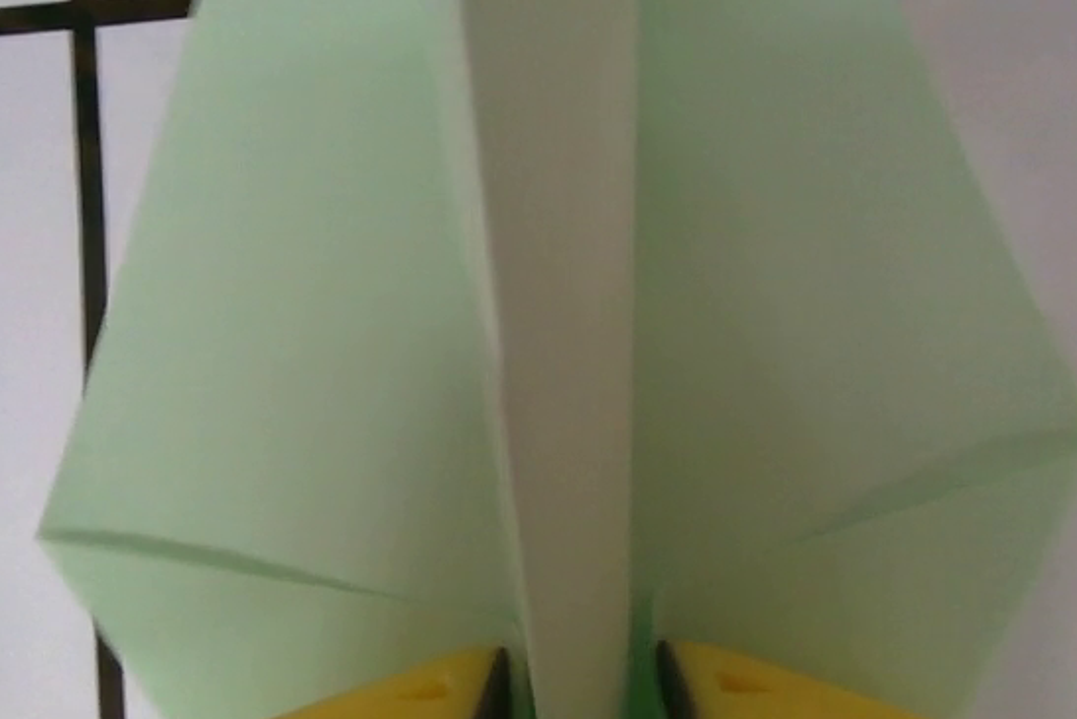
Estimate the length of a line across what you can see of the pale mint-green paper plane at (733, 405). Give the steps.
True span: about 12.2 cm
Edge pixels: (137, 225), (1062, 504)
Span in the image = sqrt((1062 - 137)^2 + (504 - 225)^2) = 966 px
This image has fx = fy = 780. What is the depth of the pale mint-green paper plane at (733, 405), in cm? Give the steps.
Depth = focal length * true span / span in the image = 780 * 12.2 / 966 = 9.9 cm
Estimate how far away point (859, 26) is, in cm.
9.2
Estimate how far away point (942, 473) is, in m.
0.091
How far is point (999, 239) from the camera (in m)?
0.092
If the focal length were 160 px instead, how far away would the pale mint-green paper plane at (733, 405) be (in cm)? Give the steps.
Depth = focal length * true span / span in the image = 160 * 12.2 / 966 = 2.0 cm
